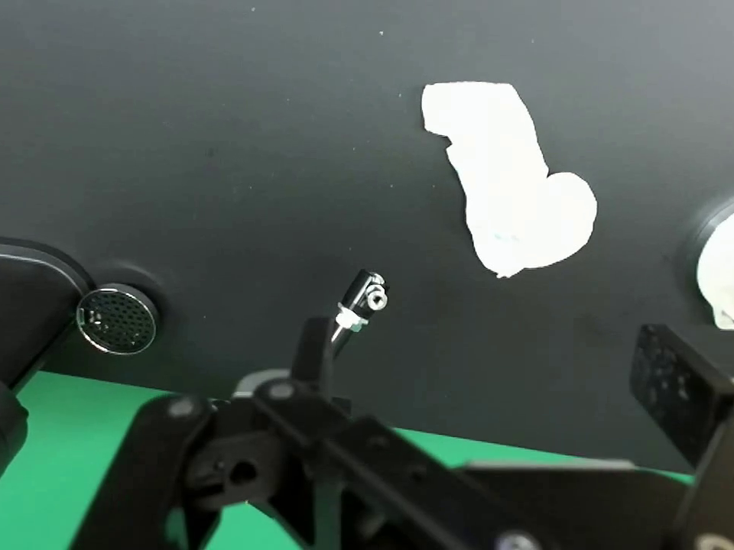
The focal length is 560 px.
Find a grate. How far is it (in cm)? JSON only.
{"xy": [118, 317], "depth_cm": 64.6}
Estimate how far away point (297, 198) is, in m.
0.611
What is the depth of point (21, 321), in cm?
57.3
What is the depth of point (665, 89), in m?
0.558
